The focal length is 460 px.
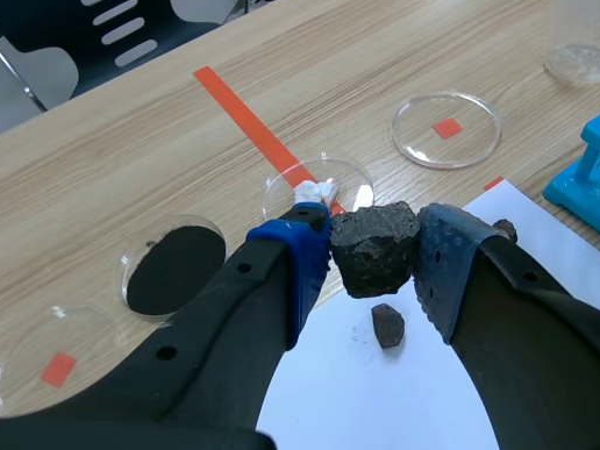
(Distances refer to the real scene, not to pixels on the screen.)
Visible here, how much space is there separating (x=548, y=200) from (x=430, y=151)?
100 mm

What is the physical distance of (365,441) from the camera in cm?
26.3

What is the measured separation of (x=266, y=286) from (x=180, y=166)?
0.346 meters

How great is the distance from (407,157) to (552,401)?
0.316 meters

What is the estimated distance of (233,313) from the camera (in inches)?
3.44

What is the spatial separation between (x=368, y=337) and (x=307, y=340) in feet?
0.131

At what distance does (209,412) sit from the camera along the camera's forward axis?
8.1cm

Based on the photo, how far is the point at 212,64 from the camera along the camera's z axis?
0.514 m

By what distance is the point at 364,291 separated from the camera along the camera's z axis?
5.39 inches

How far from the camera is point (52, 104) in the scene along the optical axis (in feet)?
3.677

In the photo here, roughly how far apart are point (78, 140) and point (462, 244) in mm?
461

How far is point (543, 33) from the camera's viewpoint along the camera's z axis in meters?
0.448

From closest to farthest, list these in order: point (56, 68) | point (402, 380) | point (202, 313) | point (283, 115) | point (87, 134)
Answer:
1. point (202, 313)
2. point (402, 380)
3. point (283, 115)
4. point (87, 134)
5. point (56, 68)

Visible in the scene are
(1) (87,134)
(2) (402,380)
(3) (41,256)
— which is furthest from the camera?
(1) (87,134)

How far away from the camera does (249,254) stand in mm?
108

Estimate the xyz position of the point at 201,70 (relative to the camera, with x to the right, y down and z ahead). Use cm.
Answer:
(-10.9, -17.2, 51.0)

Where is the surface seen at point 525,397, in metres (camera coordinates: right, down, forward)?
(0.046, 0.036, 0.092)

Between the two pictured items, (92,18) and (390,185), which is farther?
(92,18)

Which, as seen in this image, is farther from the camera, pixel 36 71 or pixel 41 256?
pixel 36 71

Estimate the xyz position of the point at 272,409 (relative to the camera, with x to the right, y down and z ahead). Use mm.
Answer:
(-17, 114, 283)

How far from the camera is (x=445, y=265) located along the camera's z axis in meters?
0.119

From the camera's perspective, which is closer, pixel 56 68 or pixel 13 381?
pixel 13 381

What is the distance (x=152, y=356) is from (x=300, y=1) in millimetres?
569
